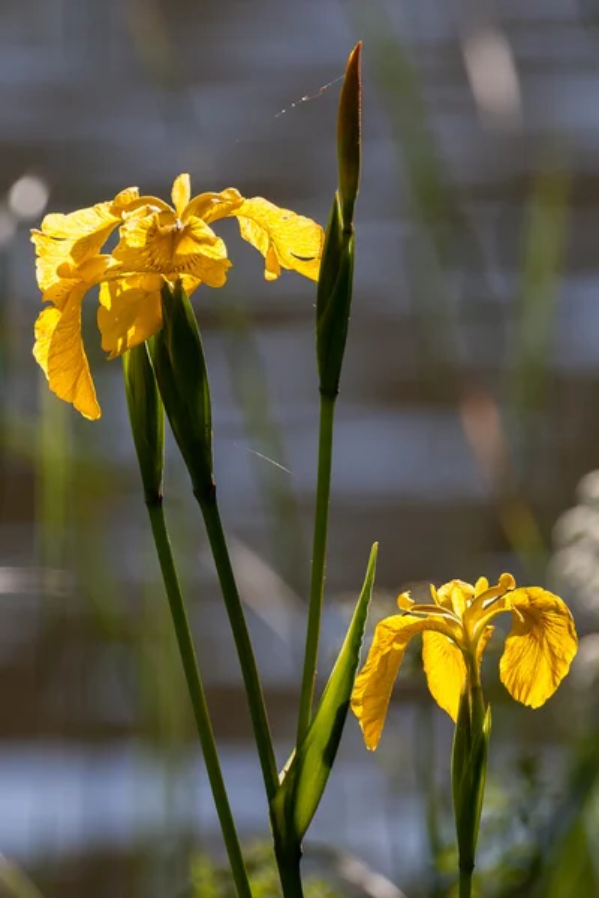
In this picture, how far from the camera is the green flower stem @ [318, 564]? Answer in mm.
719 mm
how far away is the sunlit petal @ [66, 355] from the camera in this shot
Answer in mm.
747 mm
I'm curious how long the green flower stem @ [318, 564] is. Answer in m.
0.118 m
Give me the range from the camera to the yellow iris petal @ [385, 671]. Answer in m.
0.761 m
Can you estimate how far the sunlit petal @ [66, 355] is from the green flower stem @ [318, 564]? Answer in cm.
11.6 cm
